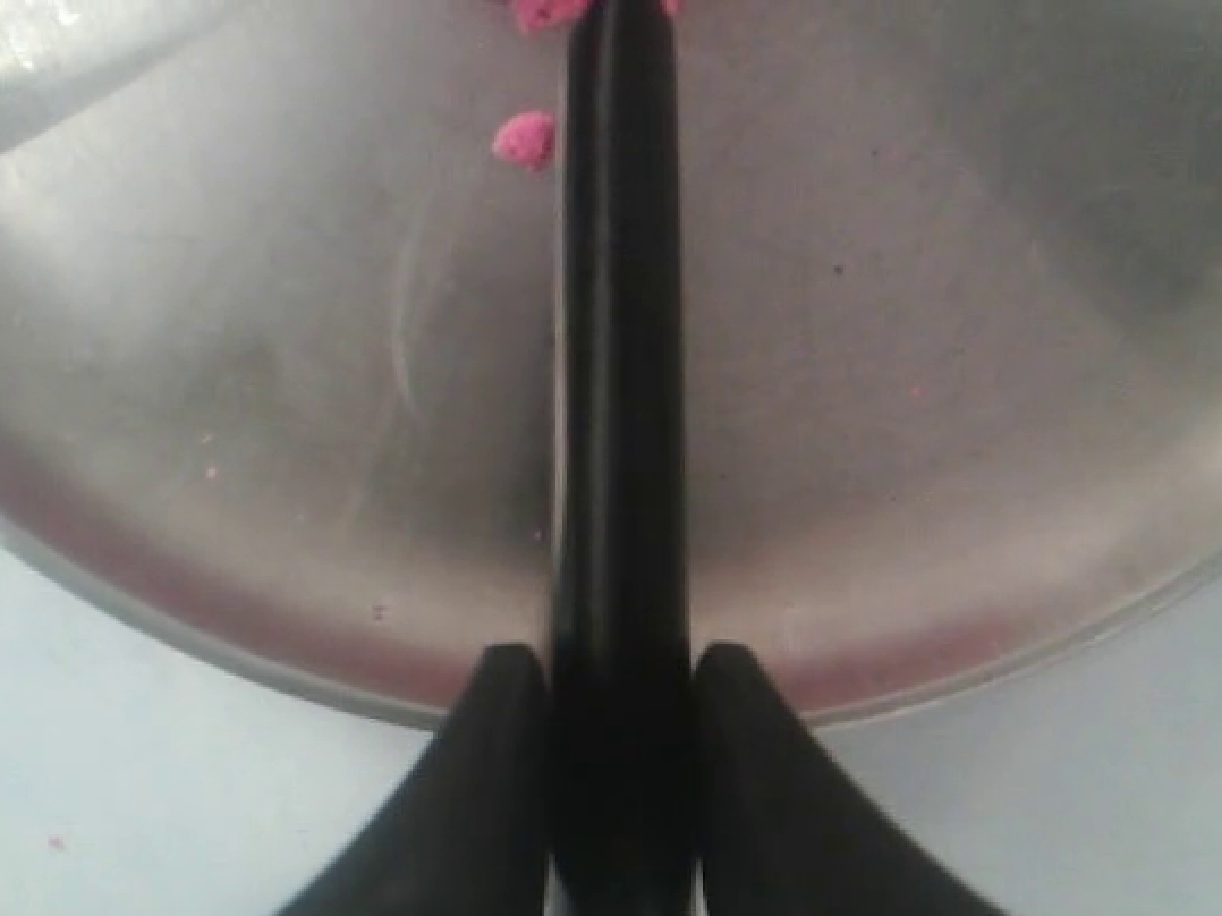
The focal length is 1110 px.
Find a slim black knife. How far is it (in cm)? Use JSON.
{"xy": [615, 343], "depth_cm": 13.0}
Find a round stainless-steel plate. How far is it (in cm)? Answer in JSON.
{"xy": [223, 343], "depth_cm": 15.3}
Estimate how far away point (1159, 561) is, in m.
0.164
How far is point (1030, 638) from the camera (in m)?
0.162
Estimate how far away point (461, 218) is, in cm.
15.5
